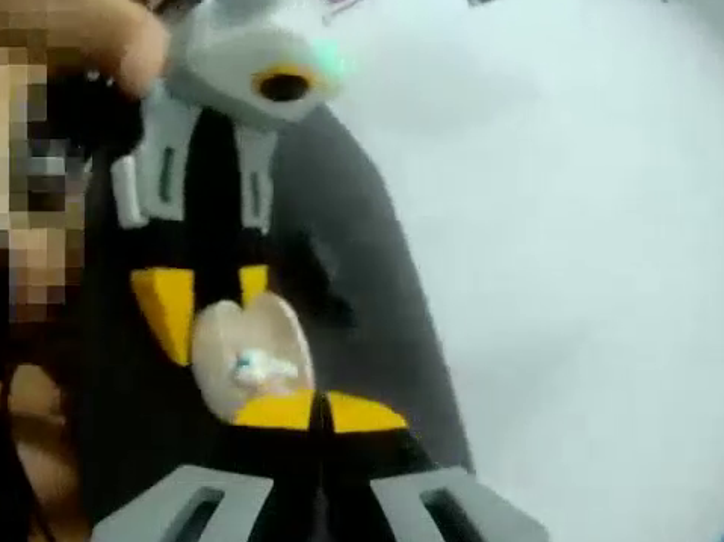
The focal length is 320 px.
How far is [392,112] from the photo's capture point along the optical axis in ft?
3.06

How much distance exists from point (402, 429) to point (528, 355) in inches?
26.66

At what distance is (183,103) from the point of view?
0.11m

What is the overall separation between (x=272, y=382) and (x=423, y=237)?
0.73 m

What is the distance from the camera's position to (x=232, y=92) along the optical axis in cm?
10.9

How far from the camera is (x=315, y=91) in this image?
0.12 m

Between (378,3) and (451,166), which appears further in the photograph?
(378,3)

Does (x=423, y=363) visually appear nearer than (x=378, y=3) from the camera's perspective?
Yes

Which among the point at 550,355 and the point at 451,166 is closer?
the point at 550,355

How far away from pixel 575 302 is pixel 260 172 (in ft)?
2.35

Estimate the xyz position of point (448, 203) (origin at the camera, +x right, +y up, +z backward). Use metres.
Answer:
(0.229, 0.174, -0.807)

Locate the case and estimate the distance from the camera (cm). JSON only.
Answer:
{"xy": [251, 355], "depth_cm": 13.0}

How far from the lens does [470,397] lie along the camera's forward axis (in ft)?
2.21

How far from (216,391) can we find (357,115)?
1.05 metres

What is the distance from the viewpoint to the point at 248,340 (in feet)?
0.48

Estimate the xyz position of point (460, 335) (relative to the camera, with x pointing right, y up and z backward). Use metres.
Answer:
(0.235, -0.155, -0.727)

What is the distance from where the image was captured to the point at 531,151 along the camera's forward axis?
716mm

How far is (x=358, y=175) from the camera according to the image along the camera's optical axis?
63.4 centimetres
